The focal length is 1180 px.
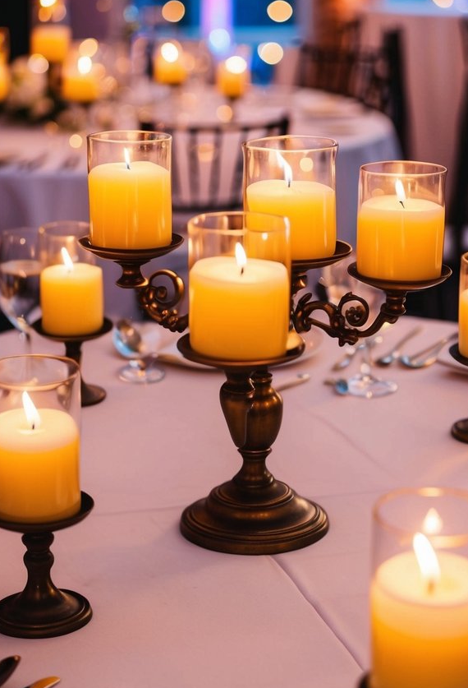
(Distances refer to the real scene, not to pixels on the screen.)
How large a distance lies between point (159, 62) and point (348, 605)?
133 inches

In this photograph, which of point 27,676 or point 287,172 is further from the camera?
point 287,172

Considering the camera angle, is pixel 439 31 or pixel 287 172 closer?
pixel 287 172

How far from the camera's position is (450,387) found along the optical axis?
170 centimetres

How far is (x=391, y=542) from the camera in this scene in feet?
2.46

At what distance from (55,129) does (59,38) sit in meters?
0.49

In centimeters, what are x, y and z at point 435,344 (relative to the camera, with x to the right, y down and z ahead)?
(32, 0, 184)

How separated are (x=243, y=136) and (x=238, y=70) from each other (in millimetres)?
574

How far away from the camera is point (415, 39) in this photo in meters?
7.24

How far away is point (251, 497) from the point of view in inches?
50.2

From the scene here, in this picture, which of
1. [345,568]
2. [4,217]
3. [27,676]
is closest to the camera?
[27,676]

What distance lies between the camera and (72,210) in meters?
3.23

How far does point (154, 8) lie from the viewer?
4.42 meters

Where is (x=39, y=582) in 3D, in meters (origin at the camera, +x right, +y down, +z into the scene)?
(-0.18, 0.22, 1.08)

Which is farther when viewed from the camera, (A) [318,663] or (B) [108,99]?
(B) [108,99]

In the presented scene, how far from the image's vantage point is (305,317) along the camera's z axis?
123cm

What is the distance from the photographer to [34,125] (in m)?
4.01

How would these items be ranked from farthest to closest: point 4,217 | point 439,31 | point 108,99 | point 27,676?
point 439,31 → point 108,99 → point 4,217 → point 27,676

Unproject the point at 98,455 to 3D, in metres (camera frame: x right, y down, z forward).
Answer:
(-0.17, 0.14, 1.47)

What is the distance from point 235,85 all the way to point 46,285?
2.76 meters

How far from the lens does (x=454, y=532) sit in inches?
32.4

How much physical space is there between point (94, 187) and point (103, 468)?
0.37m

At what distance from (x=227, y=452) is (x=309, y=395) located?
231 millimetres
